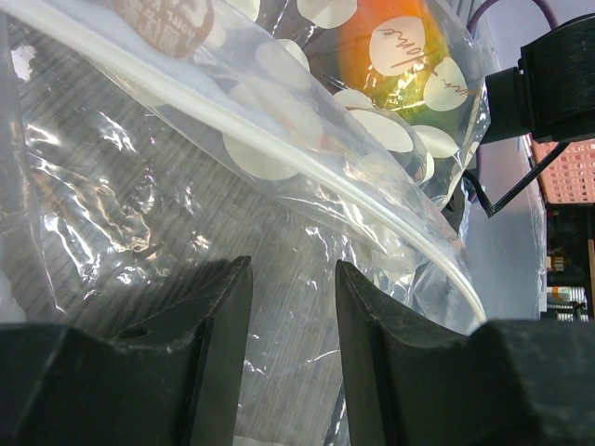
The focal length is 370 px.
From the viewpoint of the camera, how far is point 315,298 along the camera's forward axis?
7.35 inches

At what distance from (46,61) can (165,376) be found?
103mm

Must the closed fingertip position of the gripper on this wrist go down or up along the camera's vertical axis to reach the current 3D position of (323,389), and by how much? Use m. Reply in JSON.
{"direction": "down", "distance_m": 0.067}

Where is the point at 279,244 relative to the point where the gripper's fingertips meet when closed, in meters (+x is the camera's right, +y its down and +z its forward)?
(-0.006, -0.008, 0.021)

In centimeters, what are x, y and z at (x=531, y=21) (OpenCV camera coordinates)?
(35.3, -30.7, 54.5)

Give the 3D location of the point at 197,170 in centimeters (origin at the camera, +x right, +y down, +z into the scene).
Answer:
(-3.9, -2.1, 14.1)

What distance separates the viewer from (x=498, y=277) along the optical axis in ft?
1.508

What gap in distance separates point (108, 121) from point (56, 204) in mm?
32

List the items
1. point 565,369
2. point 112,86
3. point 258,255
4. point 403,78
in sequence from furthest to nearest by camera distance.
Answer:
point 403,78, point 258,255, point 112,86, point 565,369

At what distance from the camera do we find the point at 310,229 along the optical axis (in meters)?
0.189

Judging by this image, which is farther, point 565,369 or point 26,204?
point 26,204

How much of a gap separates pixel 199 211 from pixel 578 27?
0.299 metres

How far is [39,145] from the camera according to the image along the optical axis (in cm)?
10.2

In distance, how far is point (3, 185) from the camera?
9.5 centimetres

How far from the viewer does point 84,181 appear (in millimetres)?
110

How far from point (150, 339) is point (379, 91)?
160 mm

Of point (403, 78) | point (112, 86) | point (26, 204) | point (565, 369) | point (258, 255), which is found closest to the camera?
point (565, 369)

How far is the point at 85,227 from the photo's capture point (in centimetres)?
10.9

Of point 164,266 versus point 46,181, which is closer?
point 46,181

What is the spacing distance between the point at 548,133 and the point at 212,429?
332mm

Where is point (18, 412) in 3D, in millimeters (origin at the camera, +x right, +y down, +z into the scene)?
(-24, 16, 30)

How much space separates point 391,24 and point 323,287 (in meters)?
0.134

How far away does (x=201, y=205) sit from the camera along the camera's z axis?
141mm

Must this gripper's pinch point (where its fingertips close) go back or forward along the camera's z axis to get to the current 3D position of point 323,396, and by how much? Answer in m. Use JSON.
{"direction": "forward", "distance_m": 0.034}

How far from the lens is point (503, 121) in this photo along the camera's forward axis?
1.031 feet

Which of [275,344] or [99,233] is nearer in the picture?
[99,233]

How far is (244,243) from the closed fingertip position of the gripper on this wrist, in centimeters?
2.3
